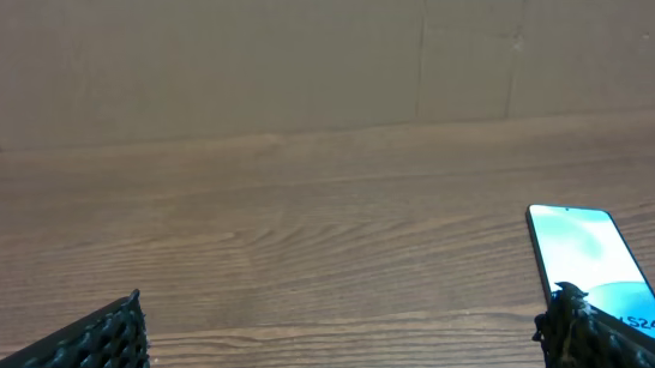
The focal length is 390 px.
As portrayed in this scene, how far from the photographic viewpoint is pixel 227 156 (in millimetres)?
560

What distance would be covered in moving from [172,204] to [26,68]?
13.15 inches

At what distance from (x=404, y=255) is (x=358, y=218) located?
0.238ft

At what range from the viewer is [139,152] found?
0.591 metres

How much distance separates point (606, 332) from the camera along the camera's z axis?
76 millimetres

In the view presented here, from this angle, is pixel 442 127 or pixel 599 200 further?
pixel 442 127

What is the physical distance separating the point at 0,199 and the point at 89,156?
125 millimetres

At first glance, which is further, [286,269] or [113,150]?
[113,150]

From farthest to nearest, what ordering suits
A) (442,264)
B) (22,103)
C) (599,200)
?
(22,103)
(599,200)
(442,264)

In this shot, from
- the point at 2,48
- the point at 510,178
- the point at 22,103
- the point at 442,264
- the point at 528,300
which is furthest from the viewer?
the point at 22,103

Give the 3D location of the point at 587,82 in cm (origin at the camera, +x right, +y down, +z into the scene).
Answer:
(40.9, -16.1, 60.0)

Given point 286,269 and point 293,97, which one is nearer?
point 286,269

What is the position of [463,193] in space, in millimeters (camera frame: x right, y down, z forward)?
(154, 11, 439)

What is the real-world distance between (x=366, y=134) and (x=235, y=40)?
23.3cm

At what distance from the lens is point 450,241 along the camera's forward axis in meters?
0.371

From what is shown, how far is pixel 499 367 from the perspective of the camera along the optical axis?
0.847 ft

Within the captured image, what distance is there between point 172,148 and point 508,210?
474 mm

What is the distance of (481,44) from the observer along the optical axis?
56.9cm

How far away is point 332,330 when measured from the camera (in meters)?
0.293

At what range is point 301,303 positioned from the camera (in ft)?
1.040

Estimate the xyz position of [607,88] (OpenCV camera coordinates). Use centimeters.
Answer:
(44.5, -15.3, 60.6)

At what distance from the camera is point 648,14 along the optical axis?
0.554m

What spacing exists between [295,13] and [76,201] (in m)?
0.375
